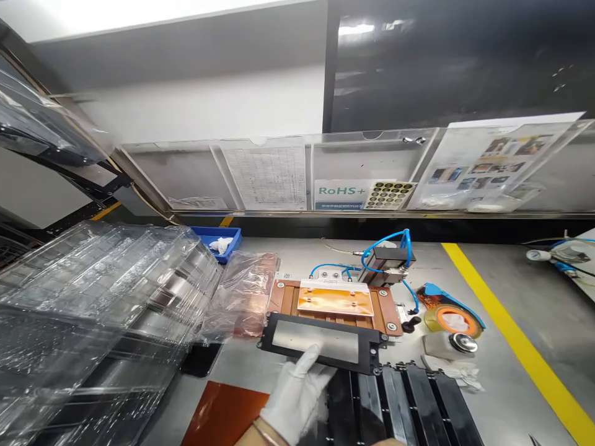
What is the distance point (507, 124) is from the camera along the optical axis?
1.313 feet

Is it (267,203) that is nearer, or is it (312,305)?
(312,305)

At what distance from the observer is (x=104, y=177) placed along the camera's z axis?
0.461m

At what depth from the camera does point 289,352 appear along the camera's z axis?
342 millimetres

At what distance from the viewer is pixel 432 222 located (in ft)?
5.679

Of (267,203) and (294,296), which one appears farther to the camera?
(267,203)

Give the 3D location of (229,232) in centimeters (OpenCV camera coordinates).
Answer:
(-27.0, 5.0, 75.4)

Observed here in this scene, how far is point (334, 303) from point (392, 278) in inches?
6.42

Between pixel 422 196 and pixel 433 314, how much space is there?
0.410 meters

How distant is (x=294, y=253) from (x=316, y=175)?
38.0cm

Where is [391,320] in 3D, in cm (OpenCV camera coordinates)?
(21.0, 29.1, 45.2)

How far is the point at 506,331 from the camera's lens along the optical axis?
1.709ft

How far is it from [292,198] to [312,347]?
0.472 meters

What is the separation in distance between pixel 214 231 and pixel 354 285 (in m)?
0.576

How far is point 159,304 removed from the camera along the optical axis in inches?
15.04

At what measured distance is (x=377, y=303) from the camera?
48.6 centimetres

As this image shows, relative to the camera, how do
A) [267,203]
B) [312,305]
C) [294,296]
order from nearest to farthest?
[312,305] < [294,296] < [267,203]

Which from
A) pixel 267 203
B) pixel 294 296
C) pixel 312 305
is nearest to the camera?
pixel 312 305

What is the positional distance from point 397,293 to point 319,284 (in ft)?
0.745

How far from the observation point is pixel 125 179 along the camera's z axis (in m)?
0.530

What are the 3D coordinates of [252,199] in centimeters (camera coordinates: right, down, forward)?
(-14.7, -10.0, 62.5)

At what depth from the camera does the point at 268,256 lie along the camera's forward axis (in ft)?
2.252
